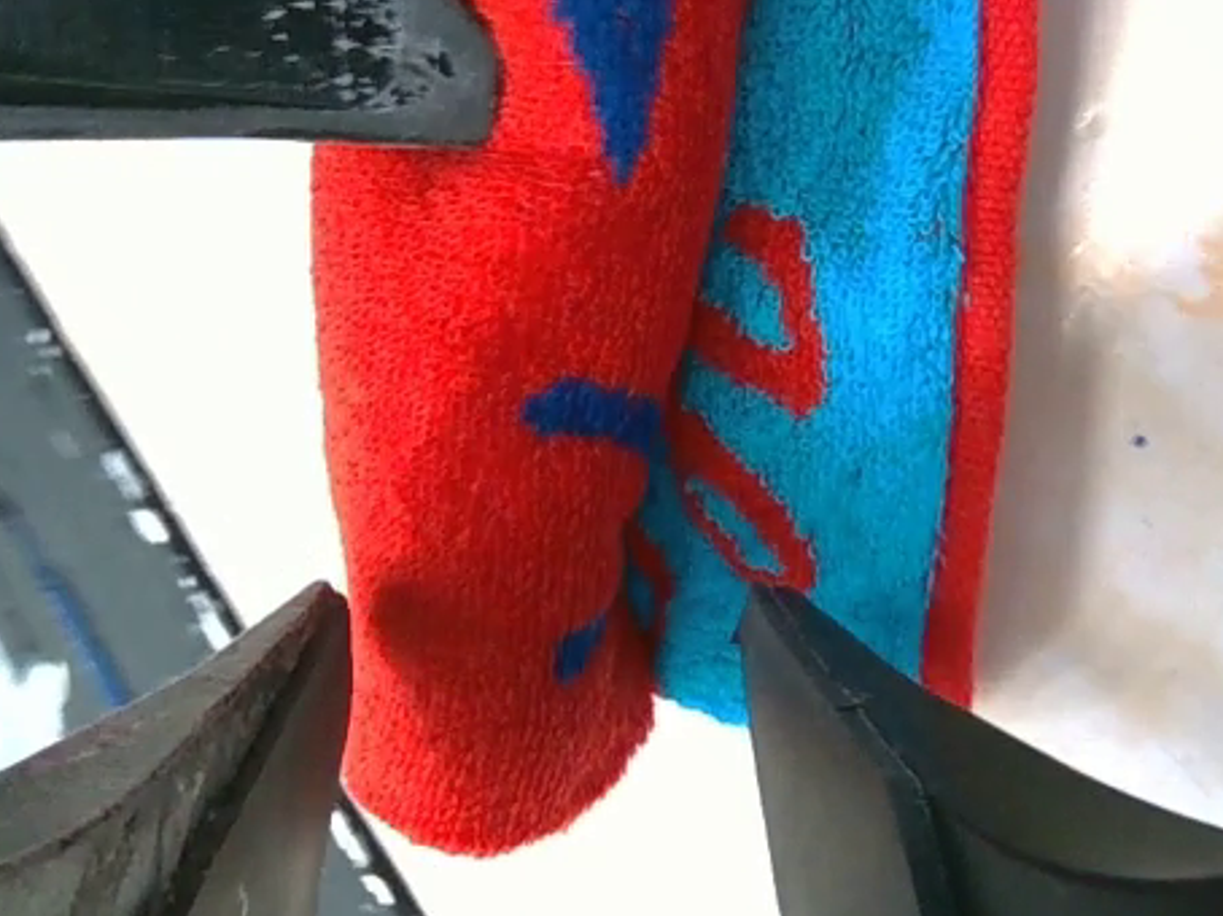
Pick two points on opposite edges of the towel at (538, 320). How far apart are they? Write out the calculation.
Physical size ≈ 4.7 cm
Edges: (319, 322), (688, 320)
Size in the image = √((688 - 319)² + (322 - 320)²) = 369 px
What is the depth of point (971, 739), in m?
0.092
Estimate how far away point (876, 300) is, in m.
0.138
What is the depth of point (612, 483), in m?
0.143
